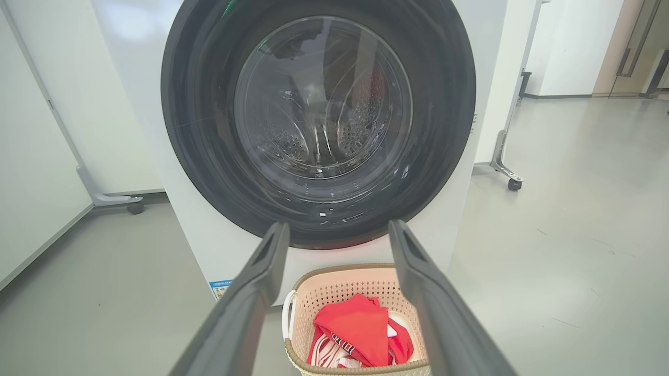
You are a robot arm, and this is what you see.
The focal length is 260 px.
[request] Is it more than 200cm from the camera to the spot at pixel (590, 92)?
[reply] yes
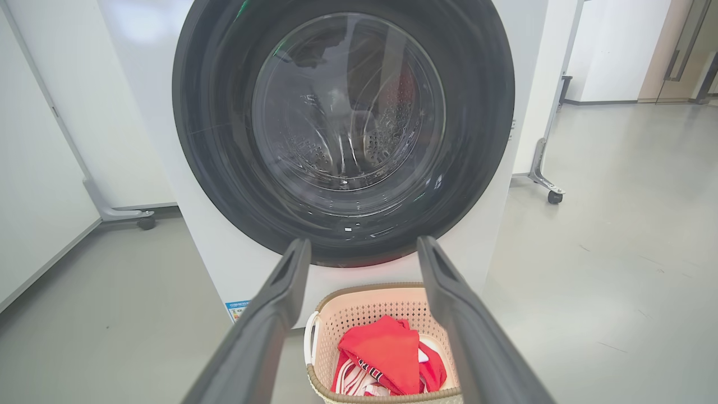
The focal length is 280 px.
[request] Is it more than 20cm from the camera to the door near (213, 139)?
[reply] yes
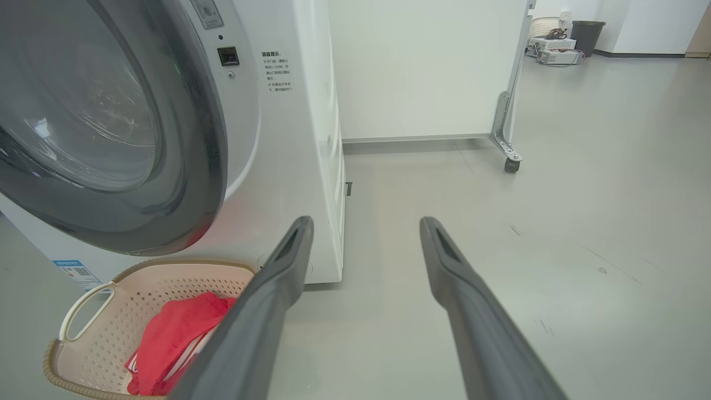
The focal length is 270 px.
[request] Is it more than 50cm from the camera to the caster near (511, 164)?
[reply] yes
